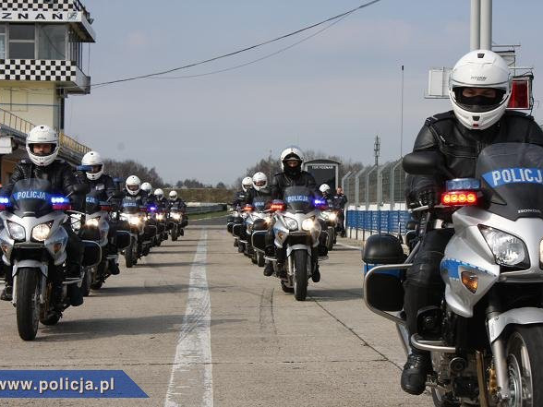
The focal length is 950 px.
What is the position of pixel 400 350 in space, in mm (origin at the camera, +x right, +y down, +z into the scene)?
(1043, 1189, 7721)

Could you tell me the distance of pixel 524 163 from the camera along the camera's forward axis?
4.26 metres

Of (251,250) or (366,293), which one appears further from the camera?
(251,250)

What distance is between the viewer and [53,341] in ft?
27.6

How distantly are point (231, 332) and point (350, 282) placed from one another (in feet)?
20.3

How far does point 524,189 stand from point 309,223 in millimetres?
8125

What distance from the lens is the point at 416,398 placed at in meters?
5.95

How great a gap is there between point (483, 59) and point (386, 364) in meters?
2.87

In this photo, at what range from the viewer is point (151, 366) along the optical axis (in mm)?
6965

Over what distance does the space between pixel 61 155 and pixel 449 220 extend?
44.6 m

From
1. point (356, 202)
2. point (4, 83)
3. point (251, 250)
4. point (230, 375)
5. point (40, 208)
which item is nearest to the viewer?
point (230, 375)

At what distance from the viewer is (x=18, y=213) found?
28.1ft

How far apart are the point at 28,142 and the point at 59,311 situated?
70.1 inches

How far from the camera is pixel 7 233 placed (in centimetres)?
853

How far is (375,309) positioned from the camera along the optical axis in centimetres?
517

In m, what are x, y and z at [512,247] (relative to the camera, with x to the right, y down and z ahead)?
(1.02, 0.19, 4.03)

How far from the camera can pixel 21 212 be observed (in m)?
8.54

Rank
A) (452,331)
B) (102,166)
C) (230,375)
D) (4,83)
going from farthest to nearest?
(4,83), (102,166), (230,375), (452,331)

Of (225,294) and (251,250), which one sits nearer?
(225,294)

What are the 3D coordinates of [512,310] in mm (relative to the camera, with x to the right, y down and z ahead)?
(1021, 453, 4030)

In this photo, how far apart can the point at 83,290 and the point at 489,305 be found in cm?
741

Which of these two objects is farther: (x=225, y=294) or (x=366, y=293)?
(x=225, y=294)

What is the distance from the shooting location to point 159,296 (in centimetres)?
1241
